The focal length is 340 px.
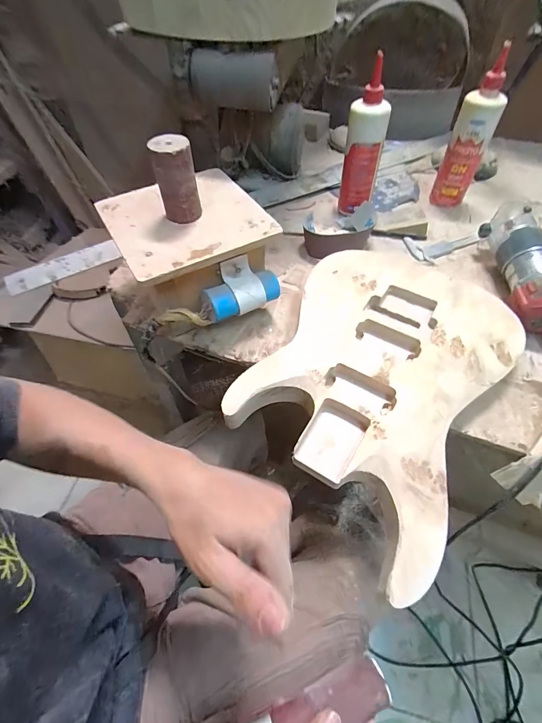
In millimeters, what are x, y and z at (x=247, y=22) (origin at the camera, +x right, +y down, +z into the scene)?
(-29, -428, 424)

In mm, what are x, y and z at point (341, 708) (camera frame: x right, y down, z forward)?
(59, 291, 282)

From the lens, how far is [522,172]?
76.7 centimetres

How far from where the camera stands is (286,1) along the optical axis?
1.357ft

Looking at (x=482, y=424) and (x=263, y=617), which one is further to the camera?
(x=482, y=424)

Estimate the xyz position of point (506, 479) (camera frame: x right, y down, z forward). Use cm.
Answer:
(28.3, 14.2, 40.3)

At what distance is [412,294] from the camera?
49.1 centimetres

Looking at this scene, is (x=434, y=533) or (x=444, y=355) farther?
(x=444, y=355)

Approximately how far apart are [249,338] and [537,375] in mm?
400

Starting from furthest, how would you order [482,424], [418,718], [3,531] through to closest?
[418,718] → [482,424] → [3,531]

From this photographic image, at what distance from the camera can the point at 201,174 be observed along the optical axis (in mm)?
525

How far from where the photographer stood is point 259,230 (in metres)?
0.444

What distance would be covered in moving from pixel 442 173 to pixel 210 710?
87.4 cm

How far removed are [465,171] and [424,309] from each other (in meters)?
0.365

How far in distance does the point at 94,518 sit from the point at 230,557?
0.347m

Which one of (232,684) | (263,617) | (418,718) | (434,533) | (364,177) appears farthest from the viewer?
(418,718)

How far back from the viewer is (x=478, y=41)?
787mm

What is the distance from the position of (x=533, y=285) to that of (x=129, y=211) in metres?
0.566

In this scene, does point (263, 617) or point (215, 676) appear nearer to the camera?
point (263, 617)

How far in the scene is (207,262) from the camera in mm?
412

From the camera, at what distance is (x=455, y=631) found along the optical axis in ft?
2.680

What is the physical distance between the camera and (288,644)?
0.359m

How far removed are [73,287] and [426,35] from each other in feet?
3.826
